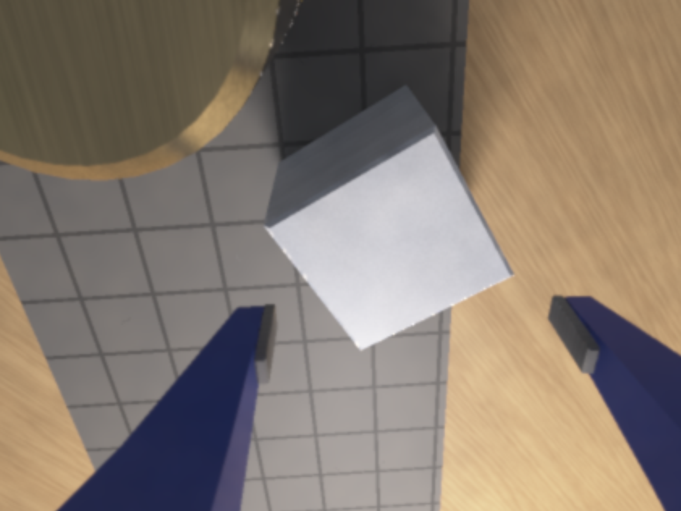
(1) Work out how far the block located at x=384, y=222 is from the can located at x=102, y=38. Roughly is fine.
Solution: 100 mm
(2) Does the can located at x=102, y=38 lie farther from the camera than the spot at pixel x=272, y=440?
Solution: no
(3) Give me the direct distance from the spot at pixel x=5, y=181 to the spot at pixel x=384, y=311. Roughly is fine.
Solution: 167 mm
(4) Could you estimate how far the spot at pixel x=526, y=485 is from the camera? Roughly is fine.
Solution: 320 mm
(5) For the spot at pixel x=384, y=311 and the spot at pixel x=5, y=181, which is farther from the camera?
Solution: the spot at pixel x=5, y=181
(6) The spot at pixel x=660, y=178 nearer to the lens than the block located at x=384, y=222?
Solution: no
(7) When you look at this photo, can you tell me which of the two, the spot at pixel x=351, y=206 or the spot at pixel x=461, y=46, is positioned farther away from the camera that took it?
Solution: the spot at pixel x=461, y=46
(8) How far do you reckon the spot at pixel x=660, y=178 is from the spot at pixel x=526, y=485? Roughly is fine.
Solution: 208 mm
